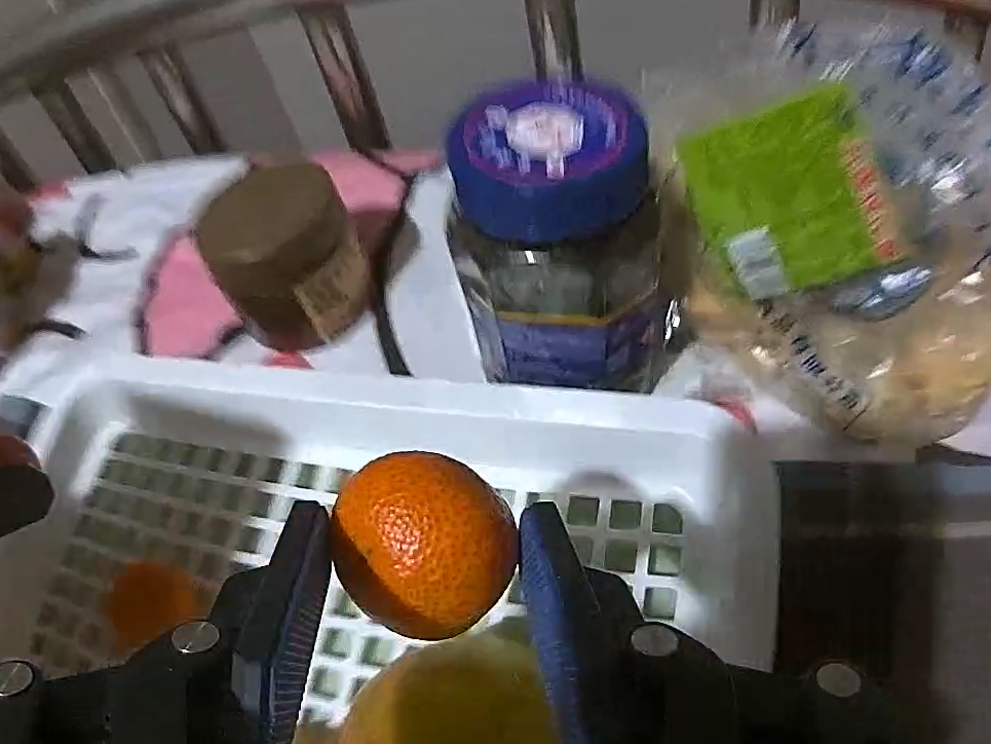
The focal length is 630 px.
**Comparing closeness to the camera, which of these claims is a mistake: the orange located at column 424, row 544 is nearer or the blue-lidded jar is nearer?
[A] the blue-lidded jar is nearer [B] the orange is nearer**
A

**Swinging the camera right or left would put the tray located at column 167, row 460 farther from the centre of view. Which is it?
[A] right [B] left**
A

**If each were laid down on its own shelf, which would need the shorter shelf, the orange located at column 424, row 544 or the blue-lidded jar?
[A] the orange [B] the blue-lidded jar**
A

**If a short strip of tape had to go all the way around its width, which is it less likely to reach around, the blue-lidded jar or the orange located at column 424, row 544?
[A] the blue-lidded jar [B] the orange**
A

